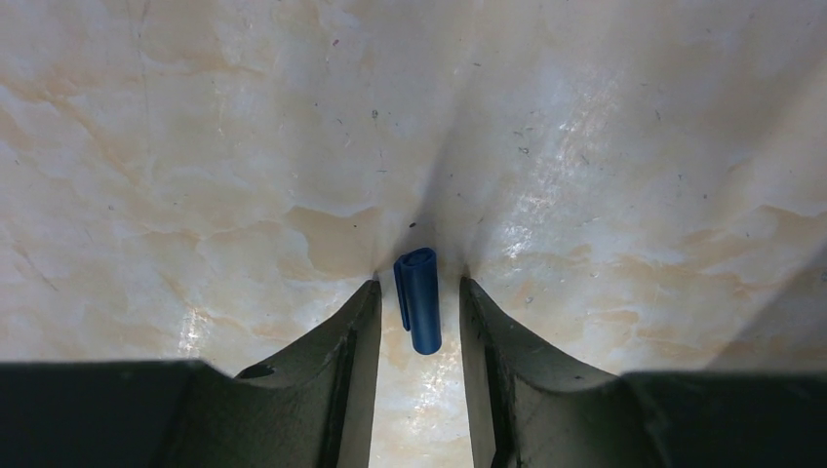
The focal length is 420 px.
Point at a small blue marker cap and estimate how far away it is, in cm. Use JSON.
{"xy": [414, 267], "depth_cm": 13.8}
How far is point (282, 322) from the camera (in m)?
0.162
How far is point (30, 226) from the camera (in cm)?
14.4
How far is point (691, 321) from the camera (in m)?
0.156
